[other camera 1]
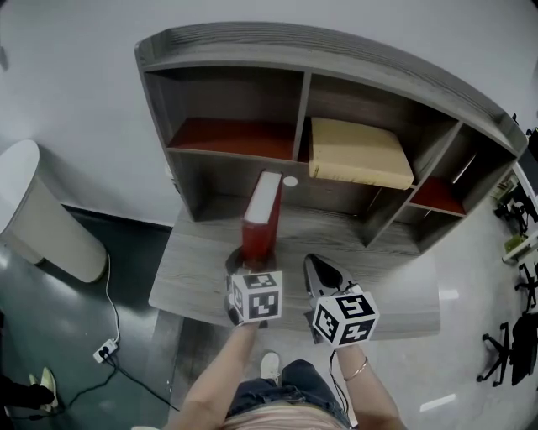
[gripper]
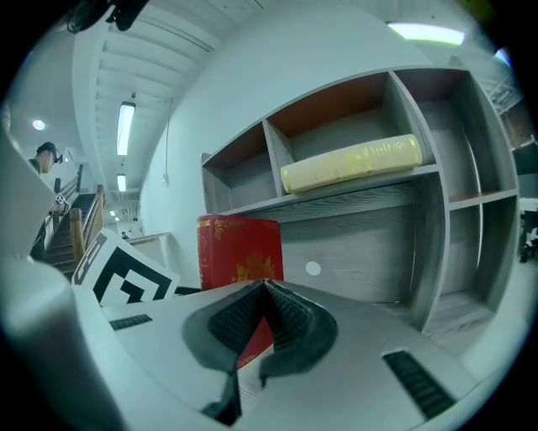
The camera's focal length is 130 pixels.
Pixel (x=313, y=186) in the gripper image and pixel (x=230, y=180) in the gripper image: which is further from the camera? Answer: pixel (x=230, y=180) in the gripper image
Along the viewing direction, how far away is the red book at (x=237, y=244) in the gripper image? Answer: 18.8 cm
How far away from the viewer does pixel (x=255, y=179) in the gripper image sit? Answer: 46.6 cm
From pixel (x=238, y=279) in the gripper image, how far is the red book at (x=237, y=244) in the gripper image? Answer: 5.3 cm
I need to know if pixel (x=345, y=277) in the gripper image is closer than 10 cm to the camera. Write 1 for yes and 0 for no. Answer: 0
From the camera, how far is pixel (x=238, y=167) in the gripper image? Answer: 50.5 cm
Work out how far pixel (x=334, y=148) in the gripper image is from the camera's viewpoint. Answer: 30.0 cm
